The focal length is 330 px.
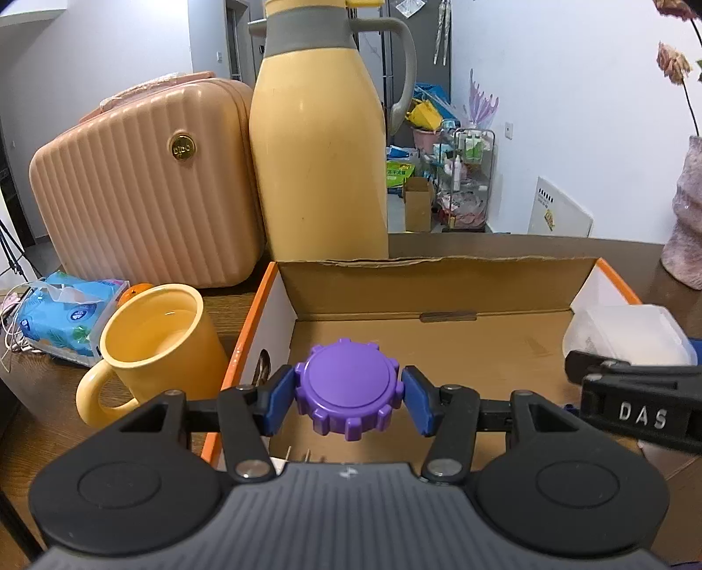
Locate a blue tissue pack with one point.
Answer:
(66, 316)

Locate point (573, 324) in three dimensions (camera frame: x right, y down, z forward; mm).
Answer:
(137, 19, 167)

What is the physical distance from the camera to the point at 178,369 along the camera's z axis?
0.675 feet

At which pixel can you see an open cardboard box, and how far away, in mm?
[435,290], 299 mm

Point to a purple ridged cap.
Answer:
(349, 388)

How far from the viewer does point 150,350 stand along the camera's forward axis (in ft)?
0.836

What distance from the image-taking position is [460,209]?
6.306 feet

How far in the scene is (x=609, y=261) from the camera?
1.272ft

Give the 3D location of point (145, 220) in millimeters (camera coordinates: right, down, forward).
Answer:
(-221, -78, 298)

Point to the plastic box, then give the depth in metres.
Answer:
(628, 336), 0.133 metres

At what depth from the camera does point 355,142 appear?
28.0 cm

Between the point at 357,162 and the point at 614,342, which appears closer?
the point at 614,342

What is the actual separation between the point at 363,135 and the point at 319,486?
291mm

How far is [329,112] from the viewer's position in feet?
0.841

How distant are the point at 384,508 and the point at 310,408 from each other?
91 millimetres

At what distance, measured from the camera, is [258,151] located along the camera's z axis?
0.281 metres

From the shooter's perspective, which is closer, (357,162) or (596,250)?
(357,162)

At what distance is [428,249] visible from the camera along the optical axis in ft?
1.387

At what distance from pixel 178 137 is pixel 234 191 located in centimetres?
8.0

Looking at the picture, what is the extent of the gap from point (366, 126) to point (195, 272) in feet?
0.786

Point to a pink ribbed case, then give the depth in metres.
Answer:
(145,184), 0.274 metres

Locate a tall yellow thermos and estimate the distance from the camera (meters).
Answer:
[320, 145], 0.270 meters

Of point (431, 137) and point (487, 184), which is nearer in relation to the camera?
point (487, 184)
